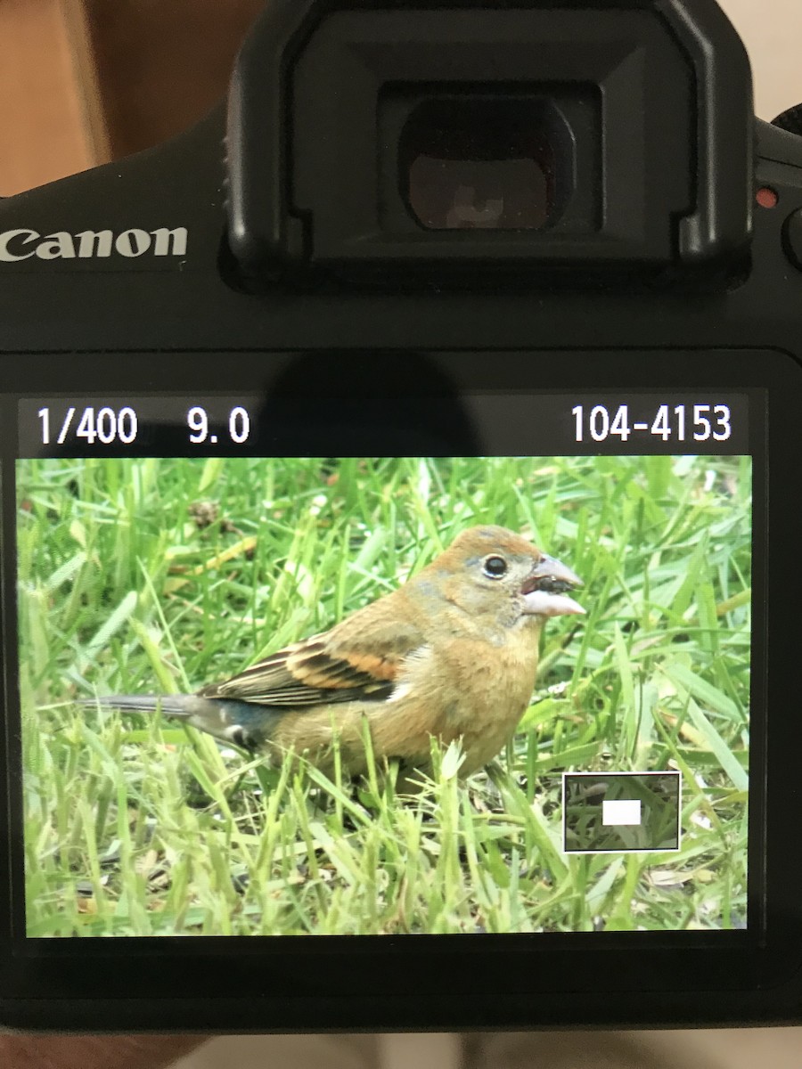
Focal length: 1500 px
1. I'm wondering whether the viewfinder eyepiece at 482,162 is less wide than 4 centimetres.
Yes.
2. Okay, and how long is the photo of bird on screen at 384,696?
6.0 centimetres.
